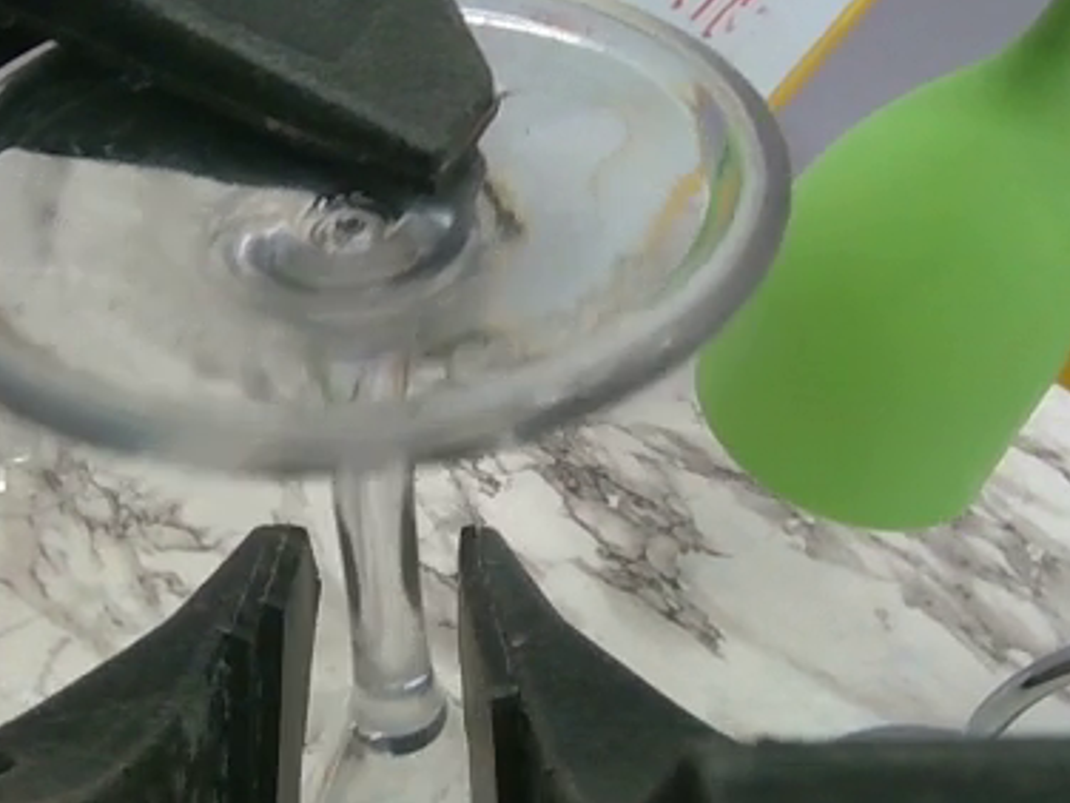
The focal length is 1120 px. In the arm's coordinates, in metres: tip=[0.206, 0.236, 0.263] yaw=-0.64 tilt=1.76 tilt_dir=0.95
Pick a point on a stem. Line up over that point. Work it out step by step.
Stem: pixel (1062, 29)
Going straight down, the gripper lands at: (380, 556)
Offset right in the image ≈ 0.130 m
Offset up in the image ≈ 0.115 m
Image right, in the arm's axes = (cos(yaw), sin(yaw)) = (cos(-0.64), sin(-0.64)) = (0.802, -0.597)
Image up, in the arm's axes = (-sin(yaw), cos(yaw)) = (0.597, 0.802)
Move = offset right * image right + offset up * image up = 0.130 * (0.802, -0.597) + 0.115 * (0.597, 0.802) = (0.173, 0.015) m
Goal = tip + move = (0.206, 0.236) + (0.173, 0.015) = (0.379, 0.251) m
Distance to move = sqrt(0.173^2 + 0.015^2) = 0.174 m
Lined up before the move (within 0.02 m)? 0.174 >= 0.02, so no
